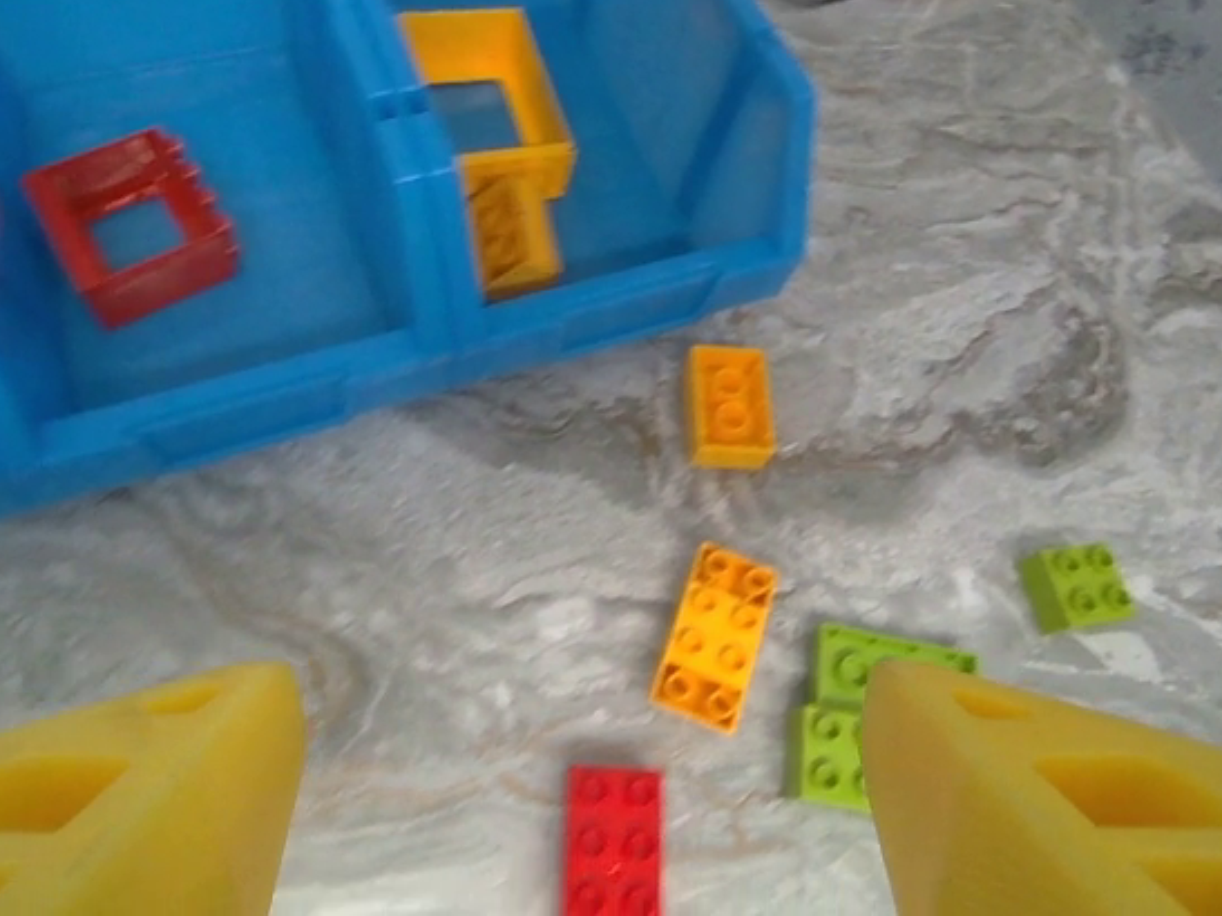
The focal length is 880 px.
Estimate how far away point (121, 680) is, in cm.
30.3
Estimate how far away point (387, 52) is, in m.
0.305
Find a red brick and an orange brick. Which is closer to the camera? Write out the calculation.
Red brick: at (613, 838), depth ≈ 28.5 cm
Orange brick: at (514, 229), depth ≈ 38.5 cm
Comparison: 28.5 < 38.5
Closer: red brick
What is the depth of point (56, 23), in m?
0.387
